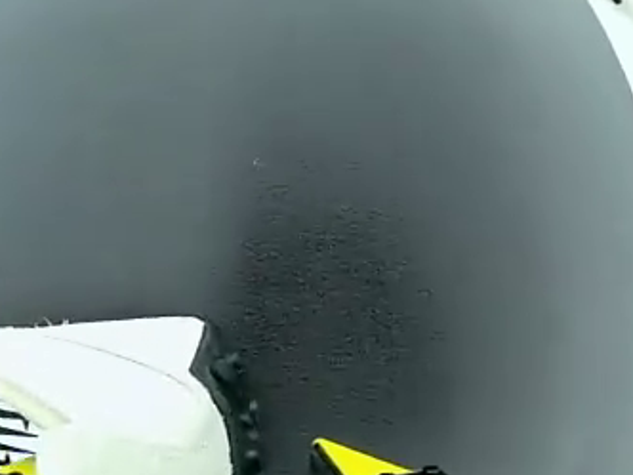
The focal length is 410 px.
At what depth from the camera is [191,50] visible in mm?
175

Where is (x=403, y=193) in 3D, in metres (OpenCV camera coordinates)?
(0.039, -0.020, 0.177)

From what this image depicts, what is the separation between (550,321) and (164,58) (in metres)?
0.229

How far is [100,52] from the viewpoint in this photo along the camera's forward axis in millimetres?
167

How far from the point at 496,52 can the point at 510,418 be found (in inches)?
7.83

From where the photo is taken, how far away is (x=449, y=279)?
6.82 inches

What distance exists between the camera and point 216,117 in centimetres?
16.9

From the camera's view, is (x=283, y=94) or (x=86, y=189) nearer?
(x=86, y=189)

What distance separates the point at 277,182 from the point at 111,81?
0.094m

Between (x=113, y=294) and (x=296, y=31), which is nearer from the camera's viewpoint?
(x=113, y=294)

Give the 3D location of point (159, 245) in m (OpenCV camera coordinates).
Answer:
(-0.063, 0.002, 0.153)

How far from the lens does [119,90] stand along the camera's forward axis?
0.164 meters

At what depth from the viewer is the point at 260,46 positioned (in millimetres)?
181

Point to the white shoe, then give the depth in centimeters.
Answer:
[77,399], 6.4 centimeters

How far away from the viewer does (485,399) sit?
16.6 centimetres

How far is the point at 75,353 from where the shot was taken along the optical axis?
0.266 feet

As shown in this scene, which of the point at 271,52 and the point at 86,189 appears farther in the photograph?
the point at 271,52

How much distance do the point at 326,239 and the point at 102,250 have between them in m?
0.093
